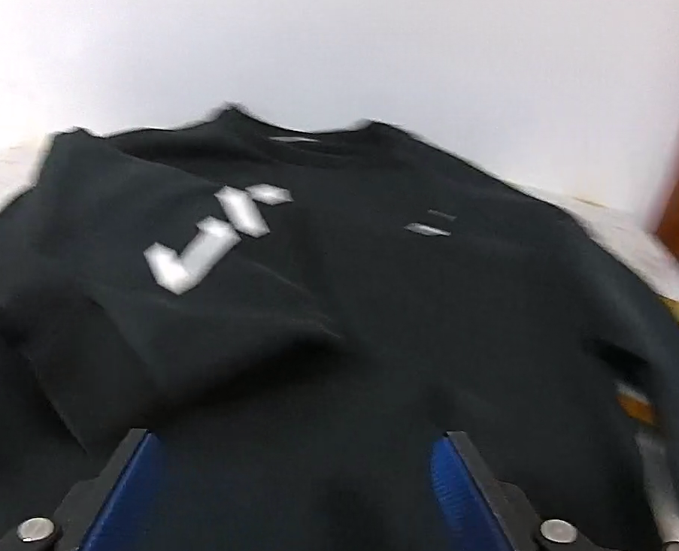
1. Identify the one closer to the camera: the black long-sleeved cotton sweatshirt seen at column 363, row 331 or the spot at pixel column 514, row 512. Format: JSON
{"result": "spot at pixel column 514, row 512"}
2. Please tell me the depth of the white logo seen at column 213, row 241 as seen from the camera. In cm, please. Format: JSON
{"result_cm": 31.5}
